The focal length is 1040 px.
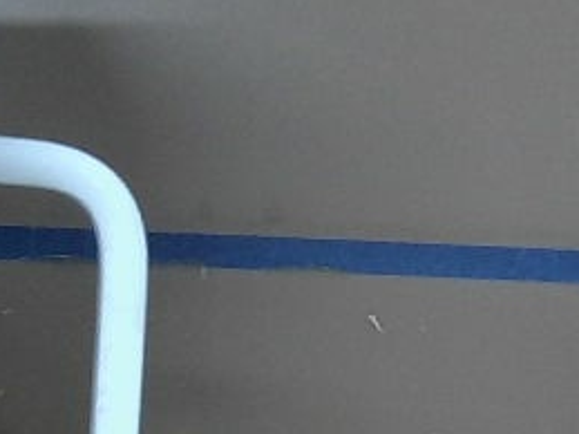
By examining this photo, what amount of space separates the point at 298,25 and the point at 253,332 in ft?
0.290

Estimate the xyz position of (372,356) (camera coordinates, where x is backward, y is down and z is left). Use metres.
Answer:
(-0.304, 0.041, -0.024)

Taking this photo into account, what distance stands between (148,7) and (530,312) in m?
0.141

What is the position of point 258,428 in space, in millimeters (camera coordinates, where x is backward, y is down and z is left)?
(-301, 62, 9)

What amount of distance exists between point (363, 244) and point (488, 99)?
0.054m

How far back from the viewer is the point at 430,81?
30.6 cm

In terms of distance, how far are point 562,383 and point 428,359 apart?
0.132ft

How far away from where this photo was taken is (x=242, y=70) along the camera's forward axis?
11.86 inches

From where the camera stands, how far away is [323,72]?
30.3cm

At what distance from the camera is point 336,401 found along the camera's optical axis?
0.303 metres

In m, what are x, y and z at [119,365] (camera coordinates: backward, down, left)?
(-0.167, 0.024, 0.028)

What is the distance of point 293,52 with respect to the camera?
0.303m

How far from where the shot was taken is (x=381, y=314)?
30.4cm

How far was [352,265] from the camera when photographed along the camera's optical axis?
0.995 ft

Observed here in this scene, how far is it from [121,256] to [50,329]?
14.4 cm

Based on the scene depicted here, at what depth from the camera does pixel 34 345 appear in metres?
0.295

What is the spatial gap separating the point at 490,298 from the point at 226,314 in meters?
0.077

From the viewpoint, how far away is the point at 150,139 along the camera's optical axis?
299 mm
